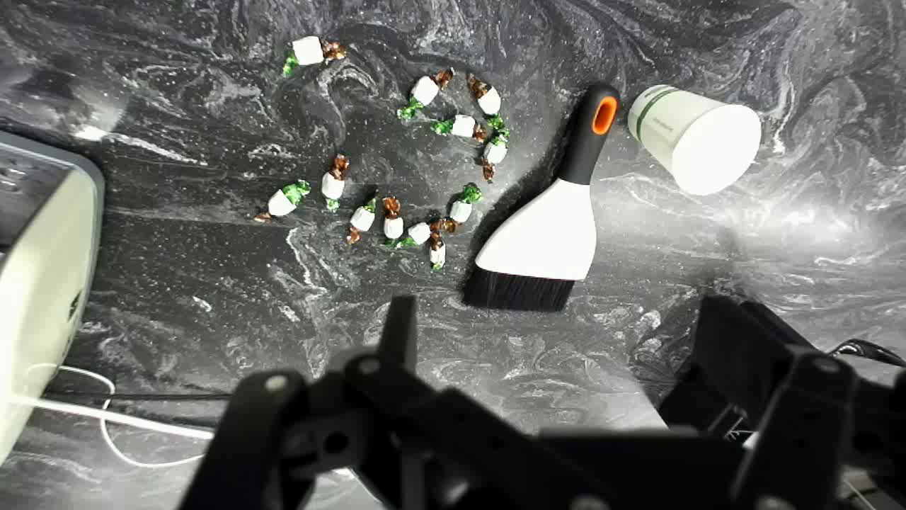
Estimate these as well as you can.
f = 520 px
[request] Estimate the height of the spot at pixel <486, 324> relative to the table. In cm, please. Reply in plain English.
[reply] It's 0.0 cm up.
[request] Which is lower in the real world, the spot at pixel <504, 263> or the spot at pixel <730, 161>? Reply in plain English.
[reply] It's the spot at pixel <504, 263>.
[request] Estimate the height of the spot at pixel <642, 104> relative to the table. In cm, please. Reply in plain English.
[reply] It's 1.9 cm up.
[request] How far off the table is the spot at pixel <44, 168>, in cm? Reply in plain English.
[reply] Its height is 2.1 cm.
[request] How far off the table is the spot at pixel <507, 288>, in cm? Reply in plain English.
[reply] Its height is 2.2 cm.
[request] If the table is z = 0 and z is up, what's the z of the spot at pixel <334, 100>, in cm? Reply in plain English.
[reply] It's 0.0 cm up.
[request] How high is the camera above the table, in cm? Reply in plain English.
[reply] The camera is at 48.0 cm.
